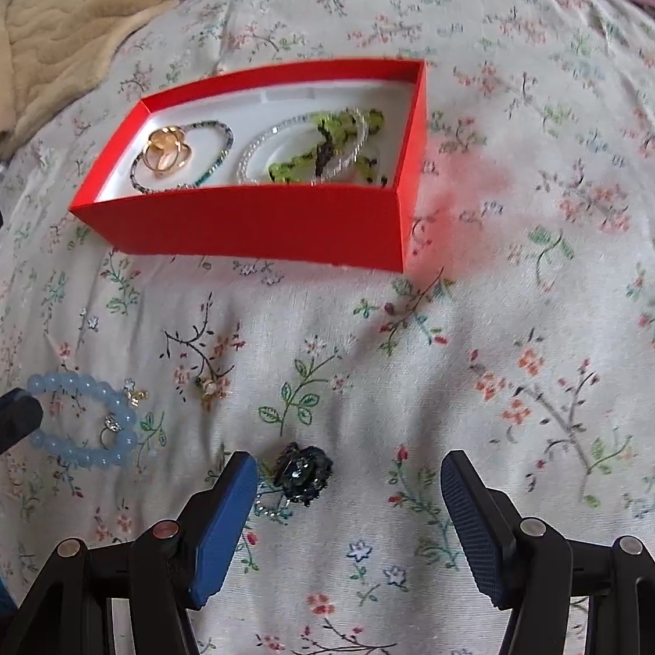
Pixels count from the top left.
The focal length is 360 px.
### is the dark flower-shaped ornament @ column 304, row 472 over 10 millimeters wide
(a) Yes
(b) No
a

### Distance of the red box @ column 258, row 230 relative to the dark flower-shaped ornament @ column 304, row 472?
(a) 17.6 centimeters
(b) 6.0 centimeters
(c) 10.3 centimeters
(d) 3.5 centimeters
c

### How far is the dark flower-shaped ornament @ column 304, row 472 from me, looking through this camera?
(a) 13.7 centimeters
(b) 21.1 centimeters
a

